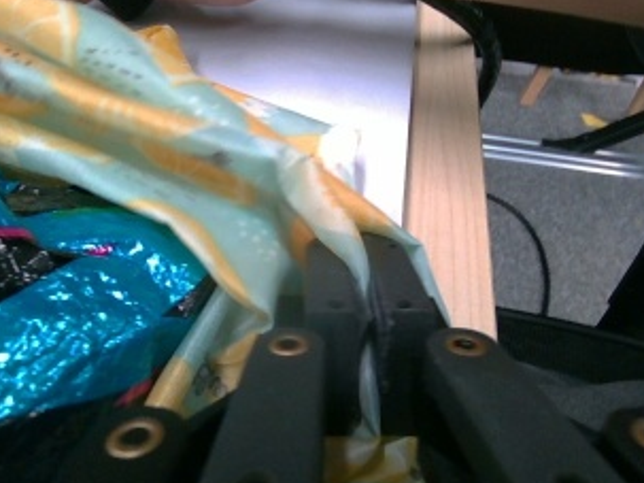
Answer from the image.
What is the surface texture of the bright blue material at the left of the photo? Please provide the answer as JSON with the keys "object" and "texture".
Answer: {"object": "bright blue material", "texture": "shiny and crinkled"}
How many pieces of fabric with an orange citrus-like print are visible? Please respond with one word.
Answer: One
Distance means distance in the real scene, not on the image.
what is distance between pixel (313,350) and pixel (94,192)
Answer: 8.3 centimeters.
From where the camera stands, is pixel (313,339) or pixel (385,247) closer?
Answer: Pixel (313,339).
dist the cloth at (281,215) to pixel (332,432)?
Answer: 6.2 centimeters.
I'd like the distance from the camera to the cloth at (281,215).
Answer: 12.6 centimeters.
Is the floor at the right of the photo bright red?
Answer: No, the floor is grey.
